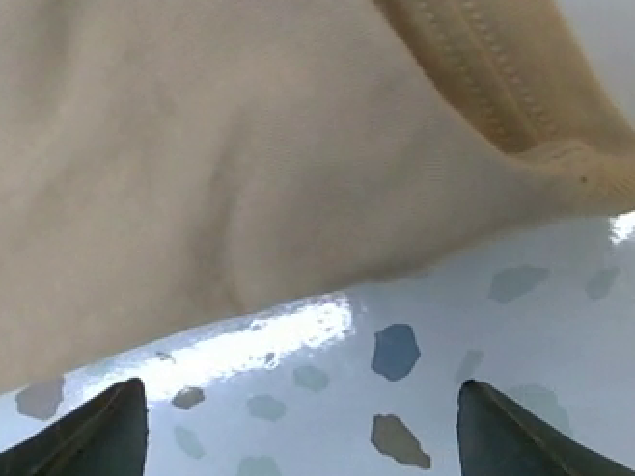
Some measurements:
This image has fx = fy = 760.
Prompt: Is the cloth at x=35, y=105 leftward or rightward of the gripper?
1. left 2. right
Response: 1. left

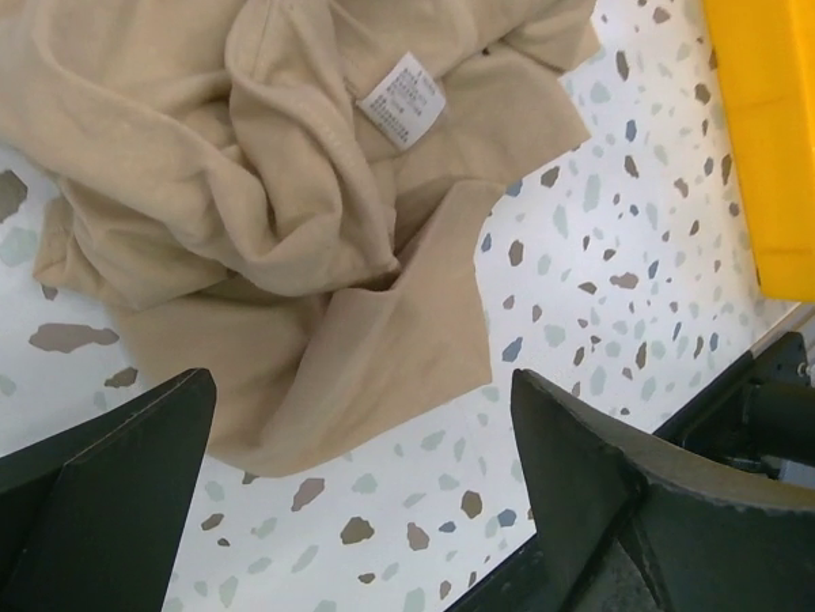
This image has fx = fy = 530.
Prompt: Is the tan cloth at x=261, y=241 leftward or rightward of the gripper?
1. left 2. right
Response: 1. left

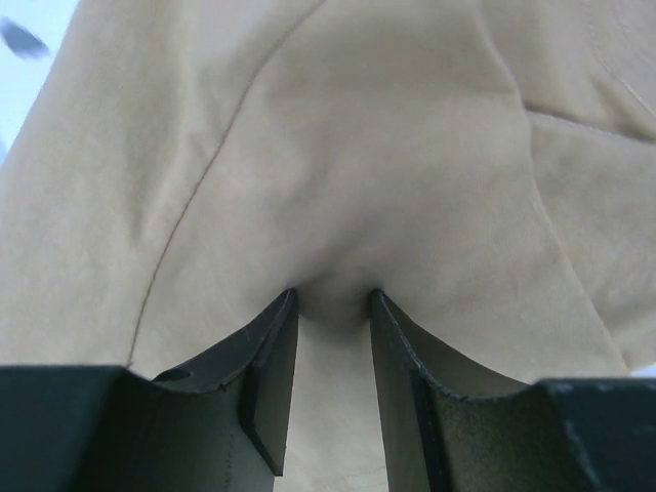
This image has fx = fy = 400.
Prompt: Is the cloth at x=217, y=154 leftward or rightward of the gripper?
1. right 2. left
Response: 2. left

